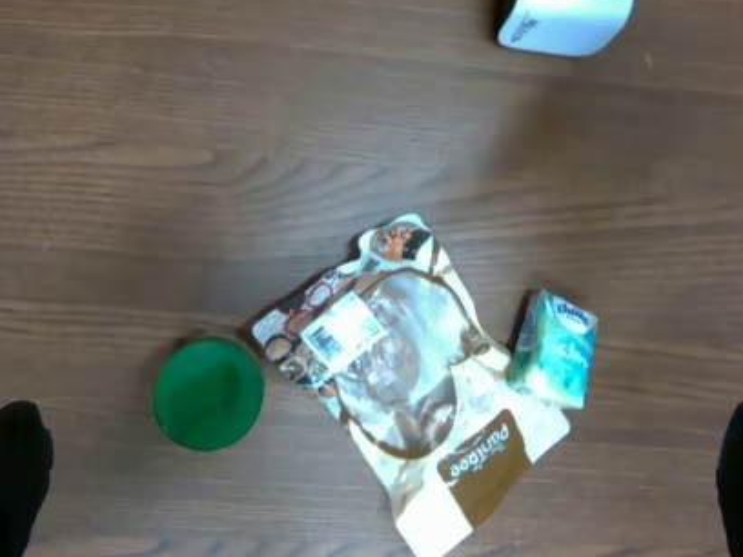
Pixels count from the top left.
**Would you say the teal packet is wider than 8.2 cm?**
No

**To place the teal packet at the horizontal centre of the image, should we move it left or right?**
left

